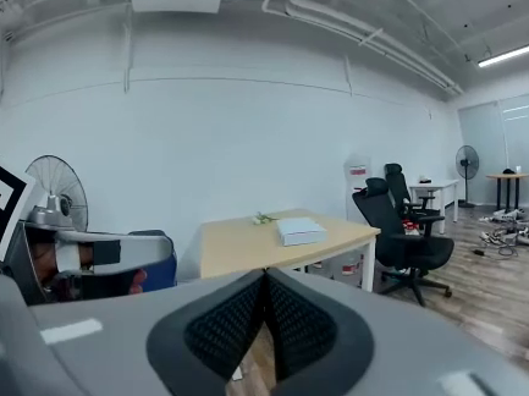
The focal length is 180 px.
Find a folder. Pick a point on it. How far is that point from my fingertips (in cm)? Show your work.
Where the fingertips would meet: pixel (257, 266), depth ≈ 10.7 cm
Folder: pixel (299, 230), depth ≈ 98.9 cm
Ahead = object depth − fingertip depth = 98.9 − 10.7 = 88.2 cm
Right of the fingertips ≈ 17.9 cm
Down from the fingertips ≈ 22.4 cm
Total distance = √(ahead² + right² + down²) = √(88.2² + 17.9² + 22.4²) = 92.7 cm
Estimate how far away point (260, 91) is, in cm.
182.3
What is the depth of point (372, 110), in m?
2.367
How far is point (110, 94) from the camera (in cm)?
133.0
